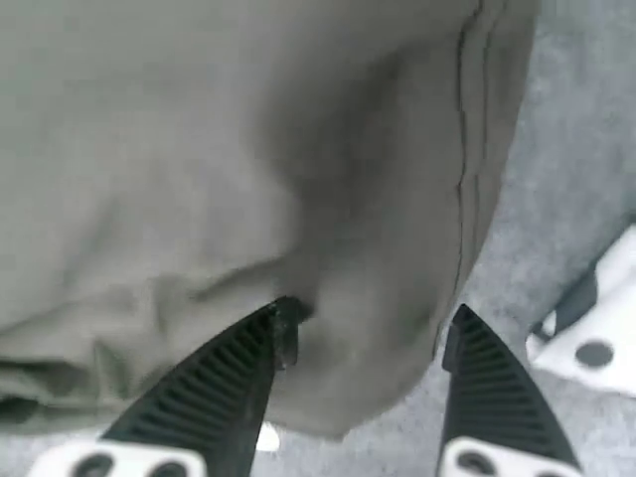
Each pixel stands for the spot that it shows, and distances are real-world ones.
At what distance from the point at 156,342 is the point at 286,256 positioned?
61 millimetres

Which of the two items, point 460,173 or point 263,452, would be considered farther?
point 263,452

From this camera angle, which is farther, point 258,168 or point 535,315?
point 535,315

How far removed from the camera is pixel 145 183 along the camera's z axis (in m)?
0.138

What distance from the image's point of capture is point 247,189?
133 mm

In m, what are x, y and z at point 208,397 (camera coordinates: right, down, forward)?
(-0.022, 0.033, 0.092)

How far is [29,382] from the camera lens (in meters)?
0.172

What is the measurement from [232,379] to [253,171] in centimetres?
5.9

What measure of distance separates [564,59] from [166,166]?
114 mm

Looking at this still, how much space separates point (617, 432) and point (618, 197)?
0.108m

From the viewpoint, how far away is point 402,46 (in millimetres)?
113

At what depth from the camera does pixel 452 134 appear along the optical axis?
0.121 meters

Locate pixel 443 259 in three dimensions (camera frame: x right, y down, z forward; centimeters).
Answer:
(3.9, 0.7, 13.7)

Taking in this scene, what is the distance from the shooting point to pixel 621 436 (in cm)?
18.4

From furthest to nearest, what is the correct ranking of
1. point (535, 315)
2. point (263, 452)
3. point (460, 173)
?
point (263, 452), point (535, 315), point (460, 173)

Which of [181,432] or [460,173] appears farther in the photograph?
[460,173]

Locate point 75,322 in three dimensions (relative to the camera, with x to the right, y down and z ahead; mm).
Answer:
(-85, 31, 161)

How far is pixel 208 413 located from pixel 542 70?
0.385 ft

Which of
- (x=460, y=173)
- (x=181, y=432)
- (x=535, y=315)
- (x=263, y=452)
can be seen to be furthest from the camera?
(x=263, y=452)

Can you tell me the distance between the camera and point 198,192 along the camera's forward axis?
137 millimetres

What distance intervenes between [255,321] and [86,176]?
0.229ft

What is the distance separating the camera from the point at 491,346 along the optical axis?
0.355 feet

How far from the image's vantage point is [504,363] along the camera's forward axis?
0.101 metres
